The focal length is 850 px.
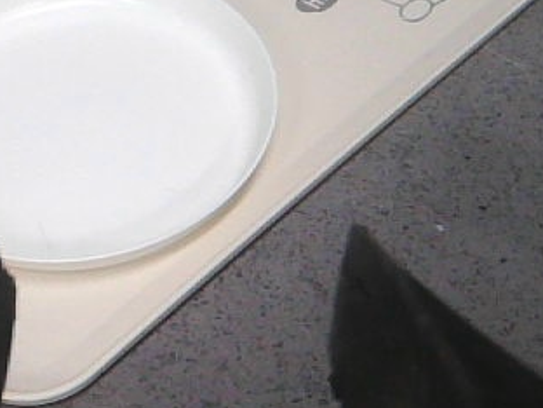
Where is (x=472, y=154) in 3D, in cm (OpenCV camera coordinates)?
(9.0, -2.3, 39.9)

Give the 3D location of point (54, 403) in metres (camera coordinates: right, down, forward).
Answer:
(-0.079, 0.072, 0.314)

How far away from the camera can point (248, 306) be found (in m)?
0.344

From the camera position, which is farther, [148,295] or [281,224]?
[281,224]

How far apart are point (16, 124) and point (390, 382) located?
31.6 centimetres

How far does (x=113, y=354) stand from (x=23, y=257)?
0.057 meters

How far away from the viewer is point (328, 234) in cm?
36.7

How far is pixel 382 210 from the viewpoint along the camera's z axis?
1.237 feet

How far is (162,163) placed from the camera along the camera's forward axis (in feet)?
1.238

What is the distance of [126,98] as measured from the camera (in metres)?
0.400

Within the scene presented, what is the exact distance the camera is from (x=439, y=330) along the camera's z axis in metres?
0.097

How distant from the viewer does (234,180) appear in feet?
1.204

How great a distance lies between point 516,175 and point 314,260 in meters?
0.102

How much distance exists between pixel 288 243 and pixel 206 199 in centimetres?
3.9

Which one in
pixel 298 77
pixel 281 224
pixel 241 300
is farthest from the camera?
pixel 298 77

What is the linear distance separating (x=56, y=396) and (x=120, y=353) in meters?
0.029

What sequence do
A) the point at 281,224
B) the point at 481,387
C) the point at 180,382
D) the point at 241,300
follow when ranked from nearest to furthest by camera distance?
1. the point at 481,387
2. the point at 180,382
3. the point at 241,300
4. the point at 281,224

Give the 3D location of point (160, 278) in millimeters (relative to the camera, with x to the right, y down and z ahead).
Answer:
(-44, 30, 345)

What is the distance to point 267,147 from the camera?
0.391m

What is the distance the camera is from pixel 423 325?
9.8 centimetres

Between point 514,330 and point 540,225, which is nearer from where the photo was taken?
point 514,330

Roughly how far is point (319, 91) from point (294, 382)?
14.8cm
